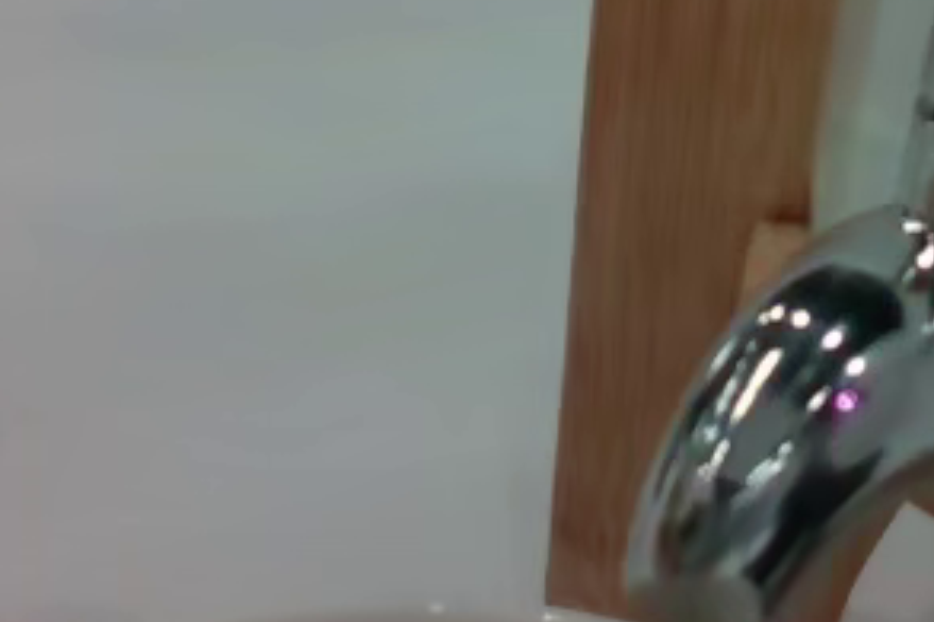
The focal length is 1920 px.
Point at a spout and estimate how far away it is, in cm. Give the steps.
Position in the image: (903, 362)
Opposite edges: (774, 289), (911, 489)
Size in pixels = √((911 - 774)² + (489 - 289)²) = 242 px
True size ≈ 2.1 cm
Distance = focal length × true size / size in pixels = 1920 × 2.1 / 242 = 16.7 cm
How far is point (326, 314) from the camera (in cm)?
43.6
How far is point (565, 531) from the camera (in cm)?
29.5
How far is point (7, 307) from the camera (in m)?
0.42
